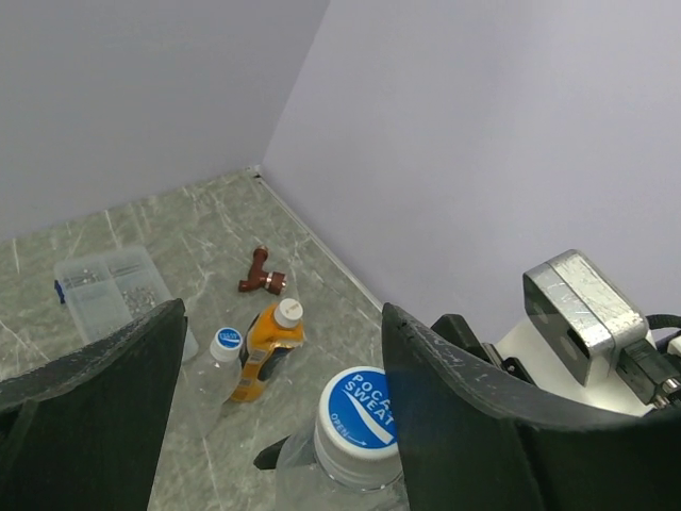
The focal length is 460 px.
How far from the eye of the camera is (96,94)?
23.25 inches

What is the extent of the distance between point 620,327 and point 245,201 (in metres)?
0.829

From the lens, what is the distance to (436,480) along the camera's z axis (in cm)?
8.9

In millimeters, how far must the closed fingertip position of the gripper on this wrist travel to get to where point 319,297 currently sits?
715

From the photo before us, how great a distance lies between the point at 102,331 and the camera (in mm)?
600

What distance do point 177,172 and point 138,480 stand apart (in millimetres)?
805

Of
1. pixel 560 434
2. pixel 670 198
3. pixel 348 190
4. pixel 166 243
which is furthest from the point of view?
pixel 348 190

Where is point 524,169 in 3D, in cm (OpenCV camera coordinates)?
(27.4, -12.9, 71.5)

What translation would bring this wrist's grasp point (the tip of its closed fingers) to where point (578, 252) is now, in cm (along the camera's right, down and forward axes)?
(11.4, -1.9, 4.5)

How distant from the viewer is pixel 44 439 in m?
0.064

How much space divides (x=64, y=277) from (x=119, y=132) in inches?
9.04

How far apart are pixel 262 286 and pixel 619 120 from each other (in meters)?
0.580

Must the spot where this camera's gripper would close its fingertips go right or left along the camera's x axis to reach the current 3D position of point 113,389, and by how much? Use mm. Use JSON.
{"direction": "left", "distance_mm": 27}

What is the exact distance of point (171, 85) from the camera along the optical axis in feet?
2.217

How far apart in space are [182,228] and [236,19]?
35.9 cm

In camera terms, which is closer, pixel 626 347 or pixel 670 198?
pixel 626 347

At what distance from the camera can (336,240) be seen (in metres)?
0.981

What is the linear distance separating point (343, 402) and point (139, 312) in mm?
579

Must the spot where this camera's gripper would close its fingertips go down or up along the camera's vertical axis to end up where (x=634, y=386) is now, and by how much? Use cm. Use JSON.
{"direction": "down", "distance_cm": 3.1}

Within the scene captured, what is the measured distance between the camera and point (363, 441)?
0.131m

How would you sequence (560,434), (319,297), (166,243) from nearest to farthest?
(560,434) < (166,243) < (319,297)

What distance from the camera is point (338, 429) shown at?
13.3 centimetres

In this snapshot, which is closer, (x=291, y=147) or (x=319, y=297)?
(x=319, y=297)

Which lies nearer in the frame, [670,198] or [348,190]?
[670,198]

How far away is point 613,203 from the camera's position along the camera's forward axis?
66.3 cm

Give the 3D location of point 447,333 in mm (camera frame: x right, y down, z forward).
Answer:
(50, 37, 224)

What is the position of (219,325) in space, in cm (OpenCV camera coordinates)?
(-19.5, 11.2, 72.5)
